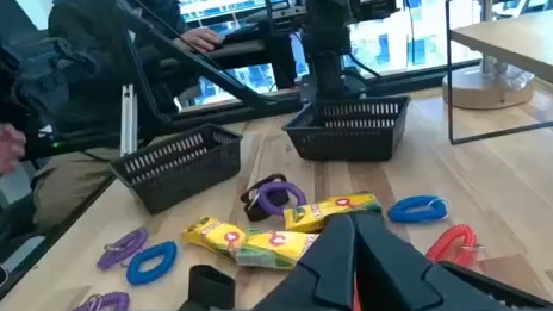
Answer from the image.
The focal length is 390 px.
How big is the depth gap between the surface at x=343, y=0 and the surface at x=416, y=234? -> 16.7 cm more distance.
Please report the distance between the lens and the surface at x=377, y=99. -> That's 55.0 cm.
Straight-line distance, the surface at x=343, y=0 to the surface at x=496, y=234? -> 35.3 cm
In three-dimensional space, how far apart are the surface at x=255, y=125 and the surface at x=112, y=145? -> Estimated: 30.5 cm.
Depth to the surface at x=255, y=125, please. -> It's 71.9 cm away.
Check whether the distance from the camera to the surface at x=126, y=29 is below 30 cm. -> No.
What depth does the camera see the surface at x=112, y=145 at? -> Maybe 81.3 cm.
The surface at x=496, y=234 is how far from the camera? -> The camera is 31.7 cm from the surface at x=496, y=234.
